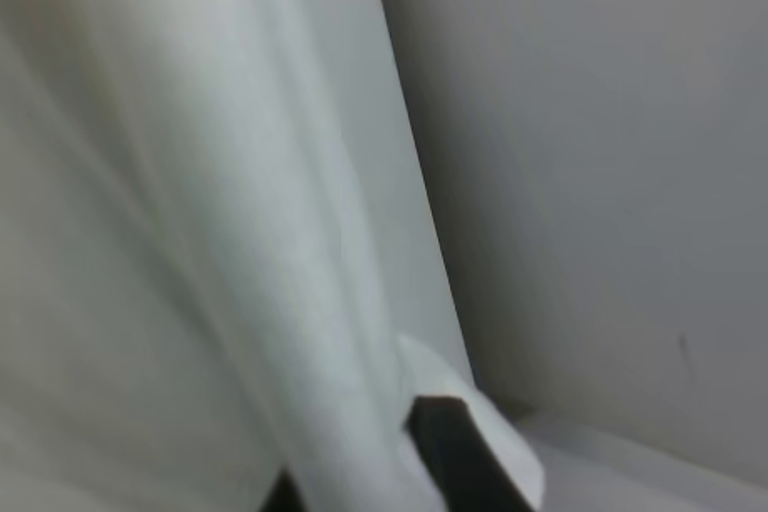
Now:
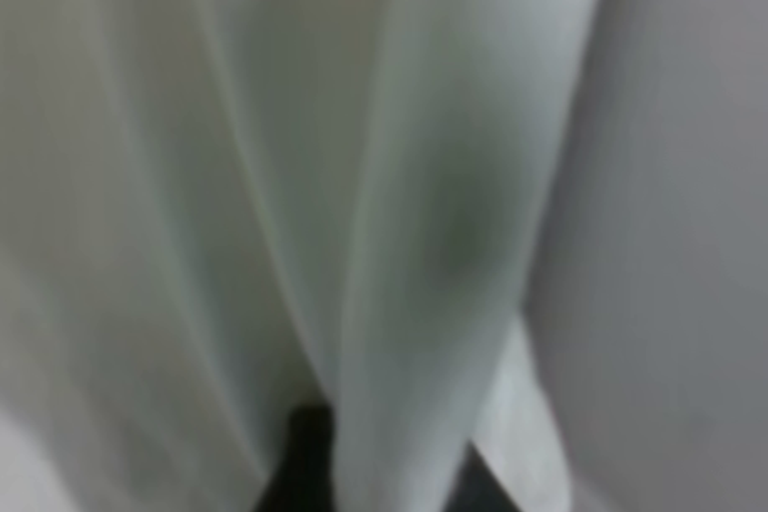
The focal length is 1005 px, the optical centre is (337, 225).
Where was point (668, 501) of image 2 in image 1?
[696, 430]
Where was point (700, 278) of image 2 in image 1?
[613, 223]
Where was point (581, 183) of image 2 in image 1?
[477, 181]
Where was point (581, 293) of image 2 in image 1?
[528, 276]
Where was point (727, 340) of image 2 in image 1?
[664, 268]
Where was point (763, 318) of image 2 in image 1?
[682, 237]
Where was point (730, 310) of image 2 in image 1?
[652, 240]
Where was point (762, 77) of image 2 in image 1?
[569, 34]
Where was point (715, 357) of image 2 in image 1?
[663, 286]
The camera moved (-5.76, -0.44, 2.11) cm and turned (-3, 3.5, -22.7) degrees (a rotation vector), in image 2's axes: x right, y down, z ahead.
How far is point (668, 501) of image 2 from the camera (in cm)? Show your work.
Same point in image 1: (696, 430)
Lens distortion: small
Corrected for the turn = (696, 430) rotated by (3, -3.5, 22.7) degrees = (533, 481)
Shift in x = 533 - 668 = -135 px
Pixels from centre = 533 - 337 = 196 px
Depth = (focal length * move right - pixels from centre * move ahead) / shift = (1005 * (-5.76) - 196 * 2.11) / (-135) = (-5788.8 - 413.56) / (-135) = -6202.36 / (-135) = 45.9 cm
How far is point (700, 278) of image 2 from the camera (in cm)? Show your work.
Same point in image 1: (613, 223)
Lens distortion: small
Corrected for the turn = (613, 223) rotated by (3, -3.5, 22.7) degrees = (539, 265)
Shift in x = 539 - 700 = -161 px
Pixels from centre = 539 - 337 = 202 px
Depth = (focal length * move right - pixels from centre * move ahead) / shift = (1005 * (-5.76) - 202 * 2.11) / (-161) = (-5788.8 - 426.22) / (-161) = -6215.02 / (-161) = 38.6 cm
